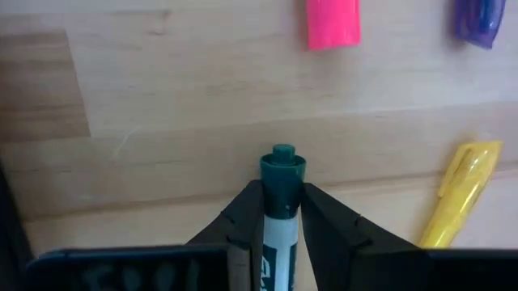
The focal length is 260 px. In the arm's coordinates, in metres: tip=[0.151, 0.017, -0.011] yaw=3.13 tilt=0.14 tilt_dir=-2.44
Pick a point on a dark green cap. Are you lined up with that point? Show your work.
Dark green cap: pixel (282, 166)
Spot straight below the gripper: (285, 193)
Error right in the picture ≈ -0.004 m
Error up in the picture ≈ 0.017 m
Picture right, in the arm's axes = (cos(yaw), sin(yaw)) = (cos(3.13), sin(3.13)) = (-1.000, 0.012)
Picture up, in the arm's axes = (-sin(yaw), cos(yaw)) = (-0.012, -1.000)
Move = error right × picture right + error up × picture up = -0.004 × (-1.000, 0.012) + 0.017 × (-0.012, -1.000) = (0.004, -0.017) m
Target = tip + move = (0.151, 0.017) + (0.004, -0.017) = (0.155, 0.000) m
Length of the move = √(0.004² + (-0.017)²) = 0.017 m
Lined up (within 0.02 m)? 0.017 < 0.02, so yes
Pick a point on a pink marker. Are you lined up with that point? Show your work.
Pink marker: pixel (332, 23)
Spot straight below the gripper: (285, 193)
Error right in the picture ≈ 0.011 m
Error up in the picture ≈ 0.063 m
Picture right, in the arm's axes = (cos(yaw), sin(yaw)) = (cos(3.13), sin(3.13)) = (-1.000, 0.012)
Picture up, in the arm's axes = (-sin(yaw), cos(yaw)) = (-0.012, -1.000)
Move = error right × picture right + error up × picture up = 0.011 × (-1.000, 0.012) + 0.063 × (-0.012, -1.000) = (-0.012, -0.063) m
Target = tip + move = (0.151, 0.017) + (-0.012, -0.063) = (0.139, -0.046) m
Length of the move = √((-0.012)² + (-0.063)²) = 0.064 m
Lined up (within 0.02 m)? 0.064 ≥ 0.02, so no
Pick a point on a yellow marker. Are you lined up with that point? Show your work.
Yellow marker: pixel (457, 190)
Spot straight below the gripper: (285, 193)
Error right in the picture ≈ 0.068 m
Error up in the picture ≈ 0.003 m
Picture right, in the arm's axes = (cos(yaw), sin(yaw)) = (cos(3.13), sin(3.13)) = (-1.000, 0.012)
Picture up, in the arm's axes = (-sin(yaw), cos(yaw)) = (-0.012, -1.000)
Move = error right × picture right + error up × picture up = 0.068 × (-1.000, 0.012) + 0.003 × (-0.012, -1.000) = (-0.068, -0.002) m
Target = tip + move = (0.151, 0.017) + (-0.068, -0.002) = (0.083, 0.015) m
Length of the move = √((-0.068)² + (-0.002)²) = 0.068 m
Lined up (within 0.02 m)? 0.068 ≥ 0.02, so no
